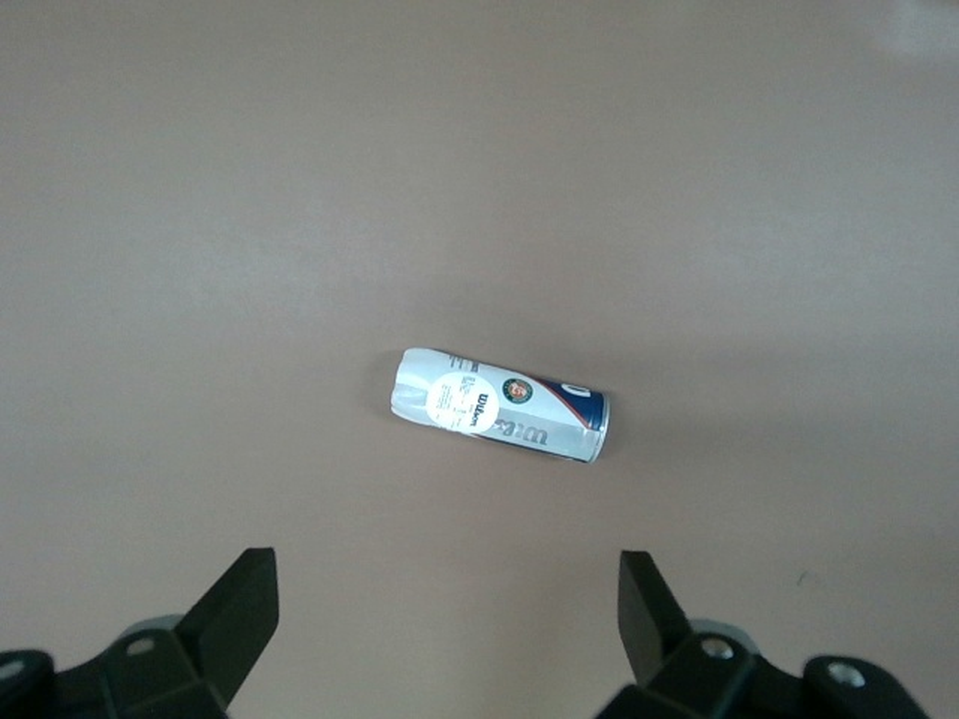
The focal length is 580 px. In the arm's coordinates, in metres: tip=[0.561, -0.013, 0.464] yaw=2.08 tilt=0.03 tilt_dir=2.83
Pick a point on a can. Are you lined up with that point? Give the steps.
Can: pixel (454, 393)
Where the gripper would land: (465, 402)
Gap right in the image ≈ -0.011 m
Gap up in the image ≈ 0.009 m
Image right, in the arm's axes = (cos(yaw), sin(yaw)) = (cos(2.08), sin(2.08)) = (-0.487, 0.873)
Image up, in the arm's axes = (-sin(yaw), cos(yaw)) = (-0.873, -0.487)
Move = gap right × image right + gap up × image up = -0.011 × (-0.487, 0.873) + 0.009 × (-0.873, -0.487) = (-0.002, -0.014) m
Goal = tip + move = (0.561, -0.013) + (-0.002, -0.014) = (0.559, -0.027) m
Distance to move = √((-0.002)² + (-0.014)²) = 0.014 m
Lined up (within 0.02 m)? 0.014 < 0.02, so yes
